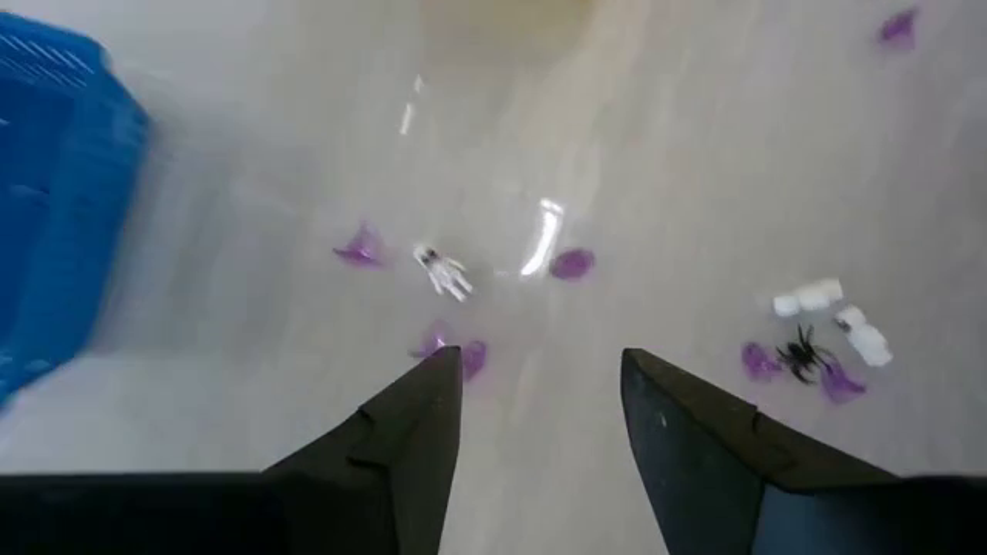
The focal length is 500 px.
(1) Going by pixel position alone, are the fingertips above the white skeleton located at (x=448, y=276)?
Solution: No
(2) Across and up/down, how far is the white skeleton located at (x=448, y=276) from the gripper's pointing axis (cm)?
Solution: Left 4cm, down 3cm
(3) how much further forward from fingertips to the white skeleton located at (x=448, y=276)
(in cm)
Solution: 15cm
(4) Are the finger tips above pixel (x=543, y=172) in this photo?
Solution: No
